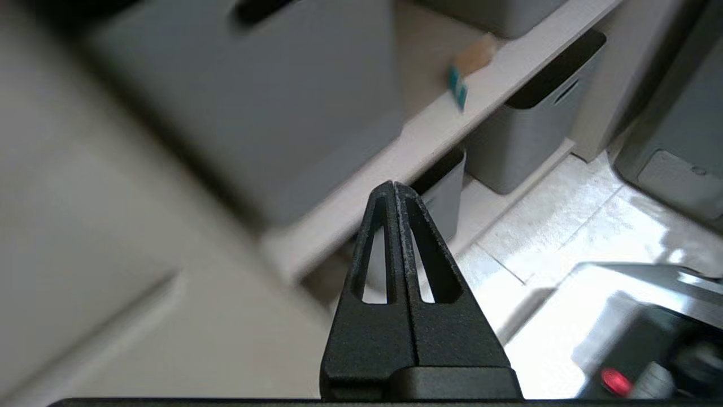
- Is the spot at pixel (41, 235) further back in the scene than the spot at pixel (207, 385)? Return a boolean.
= false
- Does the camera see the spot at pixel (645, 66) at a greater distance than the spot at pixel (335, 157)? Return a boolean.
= true
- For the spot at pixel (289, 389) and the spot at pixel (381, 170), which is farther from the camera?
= spot at pixel (289, 389)
